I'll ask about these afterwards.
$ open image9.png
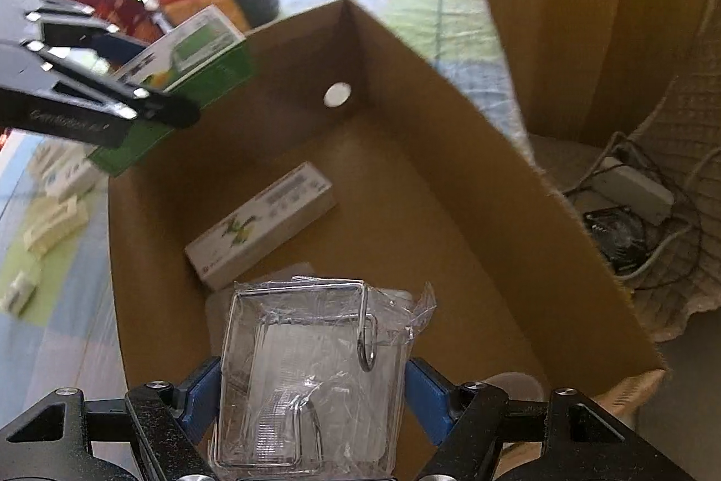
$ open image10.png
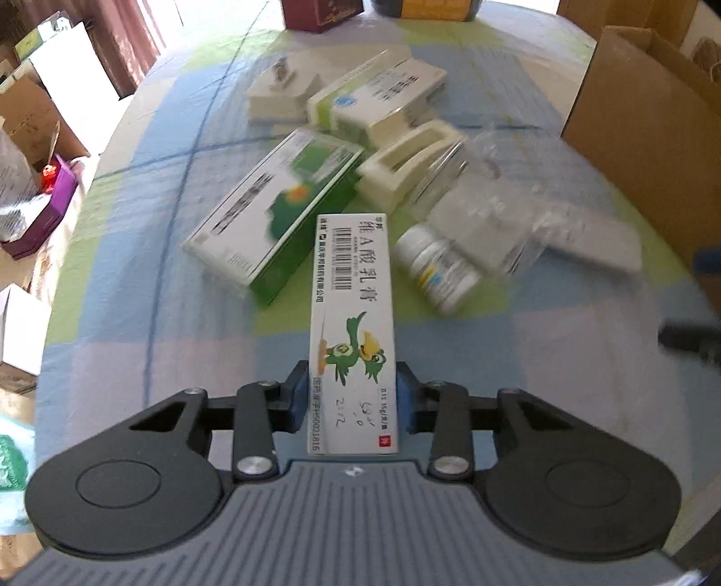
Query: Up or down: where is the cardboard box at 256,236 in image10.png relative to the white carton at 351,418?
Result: up
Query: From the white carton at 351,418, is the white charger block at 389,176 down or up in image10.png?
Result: up
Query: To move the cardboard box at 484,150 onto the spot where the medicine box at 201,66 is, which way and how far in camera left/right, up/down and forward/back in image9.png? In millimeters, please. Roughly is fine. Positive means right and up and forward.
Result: -157, +47, -3
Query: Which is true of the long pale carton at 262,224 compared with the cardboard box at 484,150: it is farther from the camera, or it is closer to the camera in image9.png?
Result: farther
